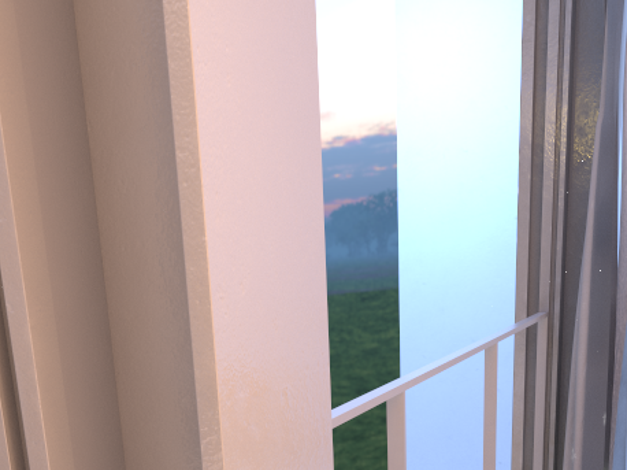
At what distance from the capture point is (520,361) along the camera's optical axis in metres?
2.27

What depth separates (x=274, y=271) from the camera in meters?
0.52

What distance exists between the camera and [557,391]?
2.27 metres

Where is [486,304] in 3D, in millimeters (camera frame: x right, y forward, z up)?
(1207, 8551, -454)

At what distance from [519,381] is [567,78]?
0.49 m

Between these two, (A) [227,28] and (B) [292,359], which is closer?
(A) [227,28]

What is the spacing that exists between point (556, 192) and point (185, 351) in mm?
1803

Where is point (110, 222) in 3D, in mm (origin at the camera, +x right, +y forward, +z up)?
(-89, 545, 6)

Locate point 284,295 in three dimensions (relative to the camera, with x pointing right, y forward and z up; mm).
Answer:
(-12, 535, -24)

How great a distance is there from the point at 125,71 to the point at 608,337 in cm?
170

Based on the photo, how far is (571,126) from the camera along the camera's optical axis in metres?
2.33

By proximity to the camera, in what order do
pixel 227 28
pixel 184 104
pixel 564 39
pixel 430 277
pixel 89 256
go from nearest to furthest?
pixel 184 104 → pixel 227 28 → pixel 89 256 → pixel 564 39 → pixel 430 277

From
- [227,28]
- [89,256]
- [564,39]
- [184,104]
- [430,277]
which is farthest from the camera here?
[430,277]

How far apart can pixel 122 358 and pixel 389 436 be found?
26.1 inches

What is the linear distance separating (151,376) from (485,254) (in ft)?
26.6

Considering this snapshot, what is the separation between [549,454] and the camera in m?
2.25

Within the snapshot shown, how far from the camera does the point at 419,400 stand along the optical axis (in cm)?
868

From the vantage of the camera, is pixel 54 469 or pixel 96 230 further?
pixel 96 230

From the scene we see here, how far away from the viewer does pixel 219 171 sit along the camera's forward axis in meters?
0.47

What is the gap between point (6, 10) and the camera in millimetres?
495

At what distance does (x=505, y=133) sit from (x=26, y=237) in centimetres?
819

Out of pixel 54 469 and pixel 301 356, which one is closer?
pixel 54 469

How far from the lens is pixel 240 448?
47 cm
